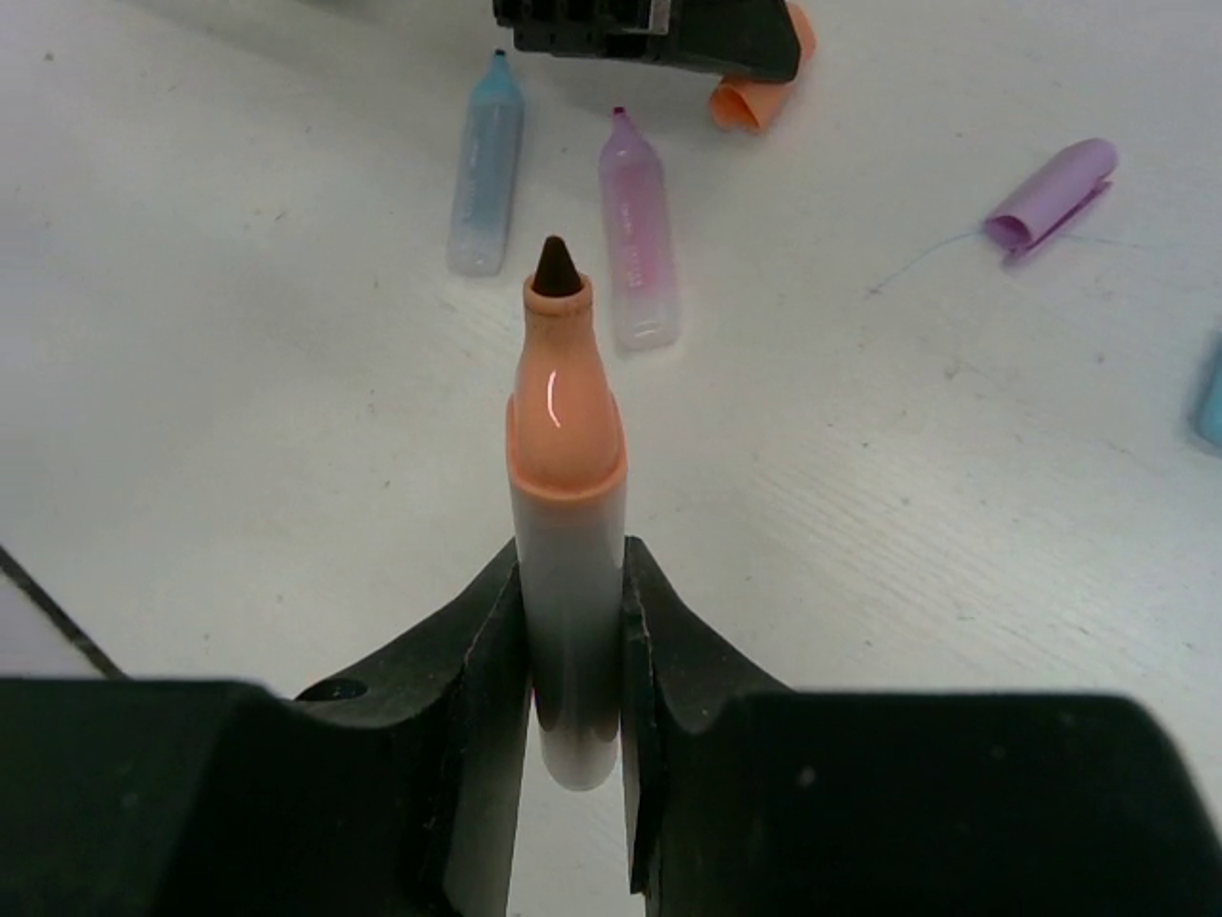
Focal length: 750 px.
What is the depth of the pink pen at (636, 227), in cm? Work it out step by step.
Physical size ≈ 2.4 cm
Endpoints: (606, 230), (667, 225)
Size in pixels = √((667 - 606)² + (230 - 225)²) = 61 px
Depth = focal length · physical size / size in pixels = 750 · 2.4 / 61 = 29.5 cm
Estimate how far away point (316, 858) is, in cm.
4.5
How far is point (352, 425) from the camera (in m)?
0.317
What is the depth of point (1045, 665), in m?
0.237
